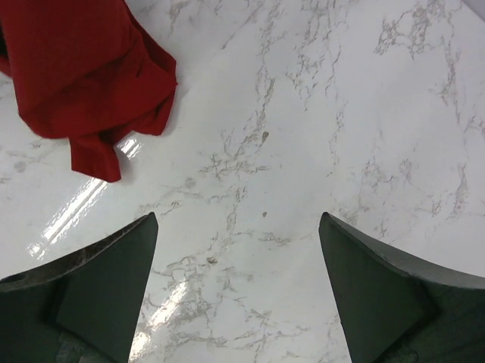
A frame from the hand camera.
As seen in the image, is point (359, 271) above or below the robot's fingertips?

below

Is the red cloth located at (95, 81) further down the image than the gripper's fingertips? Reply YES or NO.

NO

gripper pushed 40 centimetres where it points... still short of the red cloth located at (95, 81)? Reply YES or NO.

NO

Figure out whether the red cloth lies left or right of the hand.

left

